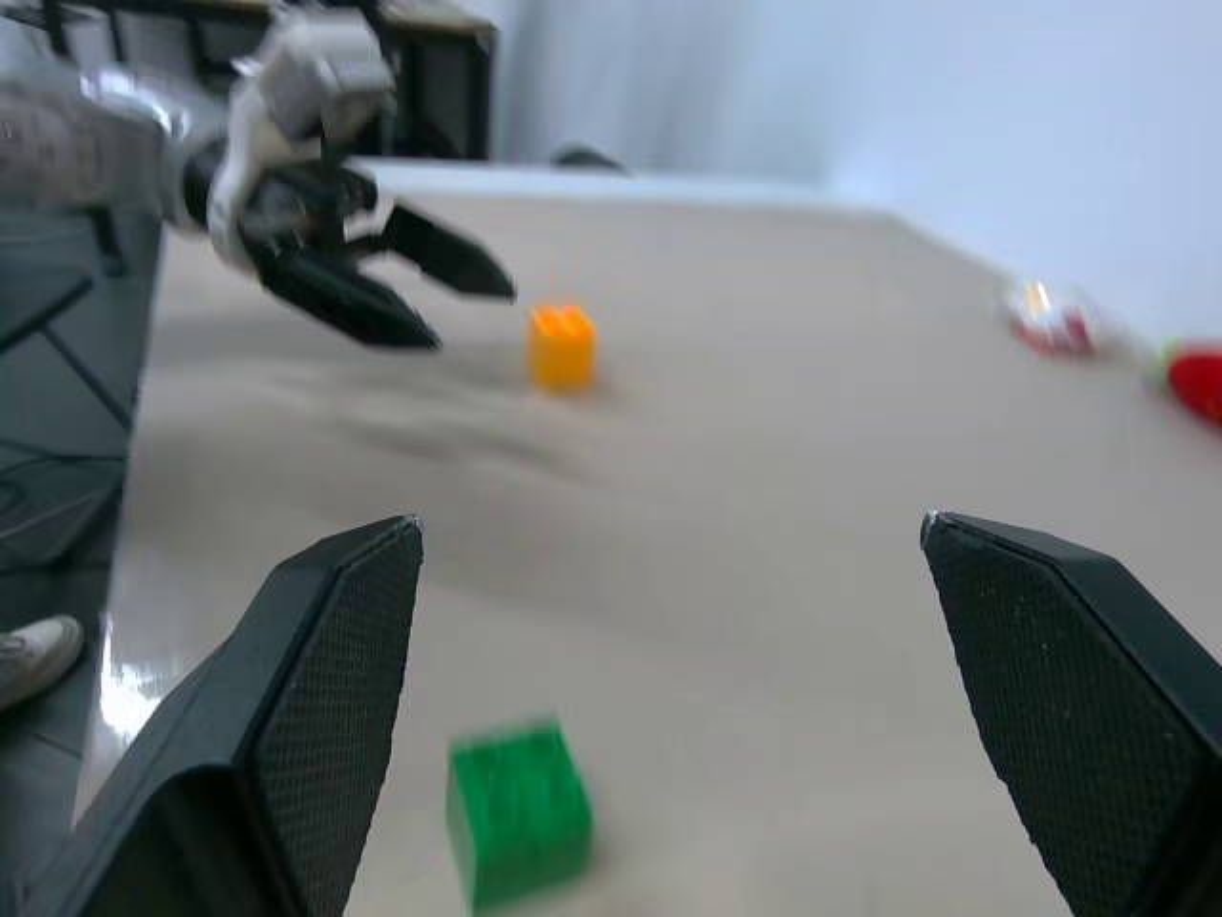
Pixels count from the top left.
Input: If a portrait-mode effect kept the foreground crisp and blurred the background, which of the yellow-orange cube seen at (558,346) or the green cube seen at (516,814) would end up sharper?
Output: The green cube.
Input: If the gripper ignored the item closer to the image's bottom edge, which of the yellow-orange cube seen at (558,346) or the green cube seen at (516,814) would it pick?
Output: The yellow-orange cube.
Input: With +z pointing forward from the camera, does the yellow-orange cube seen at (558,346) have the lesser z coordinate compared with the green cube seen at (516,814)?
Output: No.
